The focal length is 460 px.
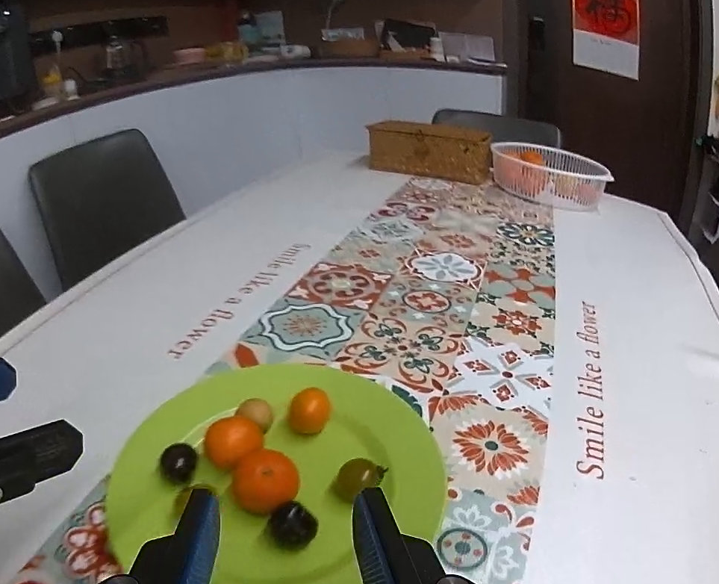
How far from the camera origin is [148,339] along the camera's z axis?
1.416 ft

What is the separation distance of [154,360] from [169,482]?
16.4cm

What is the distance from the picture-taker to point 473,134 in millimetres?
931

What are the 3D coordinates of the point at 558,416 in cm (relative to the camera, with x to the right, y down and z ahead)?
(16.7, 9.4, 34.4)

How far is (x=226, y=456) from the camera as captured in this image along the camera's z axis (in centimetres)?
26.5

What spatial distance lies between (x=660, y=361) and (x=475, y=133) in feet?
2.192

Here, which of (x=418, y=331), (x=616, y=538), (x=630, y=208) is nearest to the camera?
(x=616, y=538)

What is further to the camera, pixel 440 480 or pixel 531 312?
pixel 531 312

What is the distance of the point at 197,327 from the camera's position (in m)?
0.450

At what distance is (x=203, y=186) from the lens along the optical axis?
144.3 centimetres

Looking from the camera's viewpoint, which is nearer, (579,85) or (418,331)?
(418,331)

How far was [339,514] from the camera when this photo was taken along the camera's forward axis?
0.841 feet

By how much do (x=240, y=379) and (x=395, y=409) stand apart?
0.404 ft

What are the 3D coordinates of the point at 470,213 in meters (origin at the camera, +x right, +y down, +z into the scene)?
(0.187, -0.136, 0.758)

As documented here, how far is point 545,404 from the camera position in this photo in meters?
0.356

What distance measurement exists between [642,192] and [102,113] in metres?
2.273

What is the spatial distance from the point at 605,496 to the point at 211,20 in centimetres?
235.7

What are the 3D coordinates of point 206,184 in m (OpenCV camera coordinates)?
(-0.496, -0.373, 1.460)

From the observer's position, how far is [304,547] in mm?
235

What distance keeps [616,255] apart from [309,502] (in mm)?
611

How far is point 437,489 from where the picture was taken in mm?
258

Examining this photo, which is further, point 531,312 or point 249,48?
point 249,48

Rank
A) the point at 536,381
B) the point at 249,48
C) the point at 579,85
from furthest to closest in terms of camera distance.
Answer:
the point at 249,48, the point at 579,85, the point at 536,381
